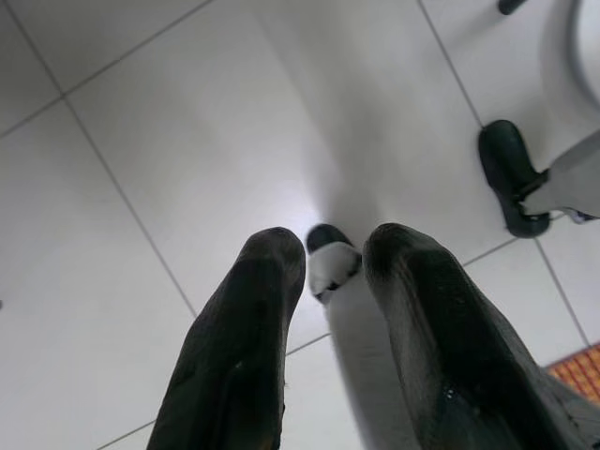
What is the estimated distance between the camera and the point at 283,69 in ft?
2.006

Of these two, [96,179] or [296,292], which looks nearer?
[296,292]

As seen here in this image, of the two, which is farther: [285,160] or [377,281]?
[285,160]

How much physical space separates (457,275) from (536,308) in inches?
27.33

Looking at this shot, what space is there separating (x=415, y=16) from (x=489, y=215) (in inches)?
12.95

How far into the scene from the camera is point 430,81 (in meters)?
0.594

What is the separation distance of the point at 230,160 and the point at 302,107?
146 mm

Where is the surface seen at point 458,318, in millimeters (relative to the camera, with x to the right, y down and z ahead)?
(24, 15, 61)

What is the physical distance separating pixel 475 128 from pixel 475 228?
6.15 inches

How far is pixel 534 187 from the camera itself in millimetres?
548

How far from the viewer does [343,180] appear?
0.623 m

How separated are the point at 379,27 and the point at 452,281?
0.618 m

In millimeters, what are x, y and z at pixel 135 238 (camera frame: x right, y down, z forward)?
(-297, 25, 664)

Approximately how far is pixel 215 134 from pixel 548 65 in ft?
1.735

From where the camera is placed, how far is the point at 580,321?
2.100ft

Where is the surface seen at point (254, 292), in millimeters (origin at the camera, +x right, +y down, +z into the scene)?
(-9, 12, 69)

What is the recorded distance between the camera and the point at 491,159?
0.597 meters

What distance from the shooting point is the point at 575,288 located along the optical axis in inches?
25.08

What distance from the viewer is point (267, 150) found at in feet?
2.057

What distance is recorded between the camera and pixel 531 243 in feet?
2.099

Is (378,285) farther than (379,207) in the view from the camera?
No
